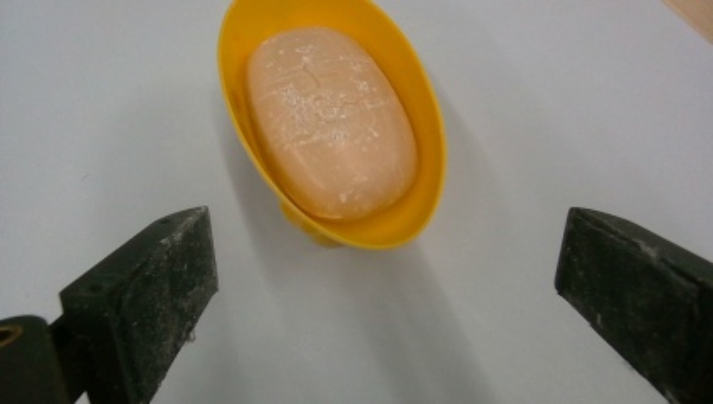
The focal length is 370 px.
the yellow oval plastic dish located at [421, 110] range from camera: 13.5 cm
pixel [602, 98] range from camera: 19.9 cm
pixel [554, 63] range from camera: 20.8 cm
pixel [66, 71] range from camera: 20.5 cm
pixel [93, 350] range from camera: 6.0 cm
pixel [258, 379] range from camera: 14.2 cm
